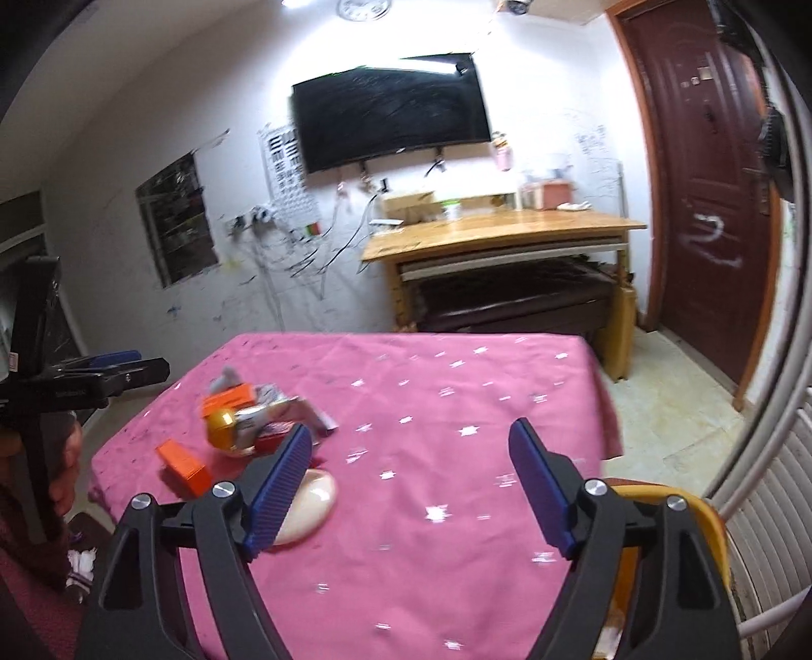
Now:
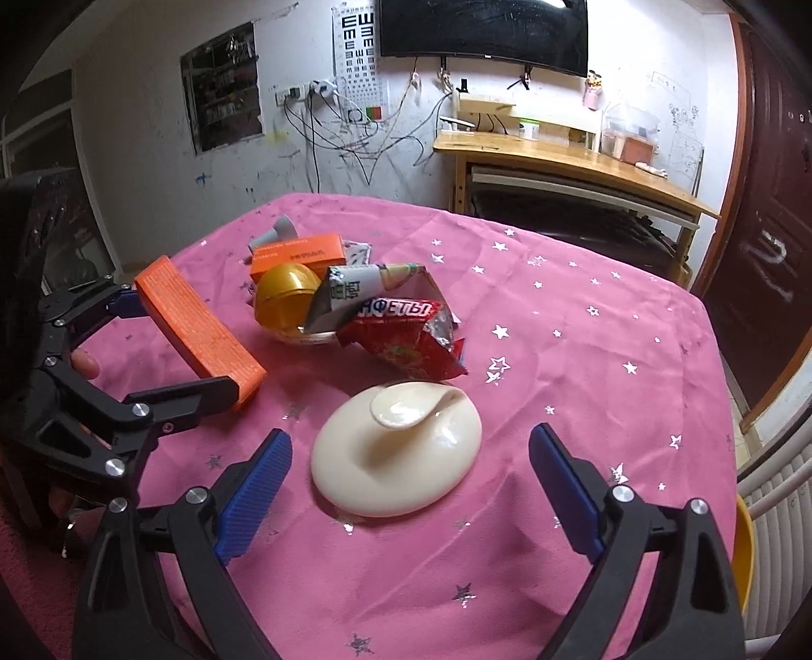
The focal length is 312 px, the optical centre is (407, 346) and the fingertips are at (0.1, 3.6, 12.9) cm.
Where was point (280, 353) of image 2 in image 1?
[229, 463]
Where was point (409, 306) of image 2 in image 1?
[278, 426]
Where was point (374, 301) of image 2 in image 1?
[266, 426]
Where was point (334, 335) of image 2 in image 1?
[254, 448]
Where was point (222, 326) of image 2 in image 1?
[188, 449]
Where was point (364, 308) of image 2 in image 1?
[263, 431]
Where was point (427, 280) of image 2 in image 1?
[304, 405]
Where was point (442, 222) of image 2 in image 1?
[342, 346]
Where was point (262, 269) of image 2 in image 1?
[208, 413]
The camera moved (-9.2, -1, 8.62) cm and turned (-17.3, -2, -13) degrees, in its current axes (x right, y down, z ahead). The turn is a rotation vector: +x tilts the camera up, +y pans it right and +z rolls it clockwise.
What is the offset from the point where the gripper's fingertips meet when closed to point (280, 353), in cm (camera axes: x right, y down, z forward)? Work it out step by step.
In image 1: (229, 463)
Lens distortion: too large to triangulate
Estimated depth: about 17.9 cm
Right of the camera: about -7.7 cm
Down from the camera: about 0.4 cm
From the fingertips = (right, down, depth) - fingertips = (-7.7, 0.4, 17.9) - (0.1, 3.6, 12.9) = (-7.8, -3.2, 5.0) cm
Between the fingers? no
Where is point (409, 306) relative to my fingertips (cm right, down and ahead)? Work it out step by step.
In image 1: (278, 426)
Lens distortion: too large to triangulate
Estimated depth: about 13.8 cm
Right of the camera = (x - centre x) * depth / focal length = (409 - 407) * 13.8 / 312 = 0.1 cm
Down from the camera = (y - centre y) * depth / focal length = (306 - 346) * 13.8 / 312 = -1.8 cm
From the fingertips = (right, down, depth) - fingertips = (0.1, -1.8, 13.8) - (0.1, 3.6, 12.9) = (0.0, -5.4, 0.9) cm
Between the fingers? no
